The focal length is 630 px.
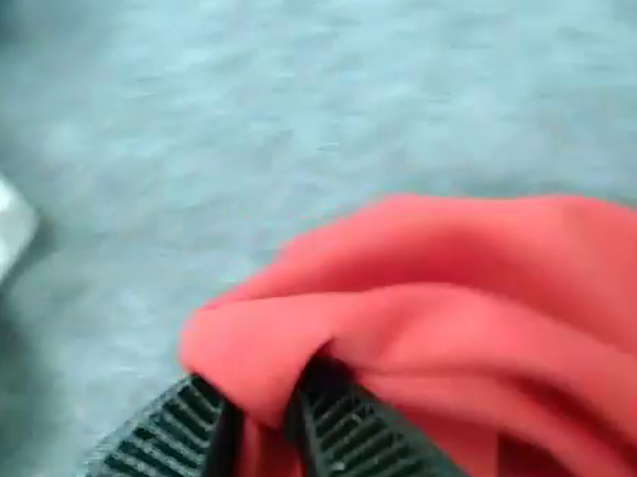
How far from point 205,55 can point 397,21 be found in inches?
2.25

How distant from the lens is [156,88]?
0.621 feet

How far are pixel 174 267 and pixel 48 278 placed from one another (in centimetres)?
3.8

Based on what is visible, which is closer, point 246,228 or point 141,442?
point 141,442

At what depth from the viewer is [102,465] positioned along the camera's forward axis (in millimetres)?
91

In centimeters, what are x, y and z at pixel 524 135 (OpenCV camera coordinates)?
(5.7, -2.8, 17.8)

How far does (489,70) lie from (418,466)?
12.6 cm

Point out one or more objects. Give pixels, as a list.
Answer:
- red shirt (538, 307)

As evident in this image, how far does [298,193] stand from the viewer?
18.1cm

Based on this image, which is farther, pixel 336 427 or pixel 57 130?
pixel 57 130

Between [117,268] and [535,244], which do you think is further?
[117,268]

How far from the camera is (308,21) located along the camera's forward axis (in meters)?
0.189

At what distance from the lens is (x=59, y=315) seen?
181mm

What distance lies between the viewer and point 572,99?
0.179m

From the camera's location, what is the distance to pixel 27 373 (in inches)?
7.06

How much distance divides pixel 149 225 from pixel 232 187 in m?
0.026

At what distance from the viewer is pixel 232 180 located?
183mm

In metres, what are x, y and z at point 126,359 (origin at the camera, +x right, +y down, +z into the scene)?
(-0.054, 0.034, 0.178)
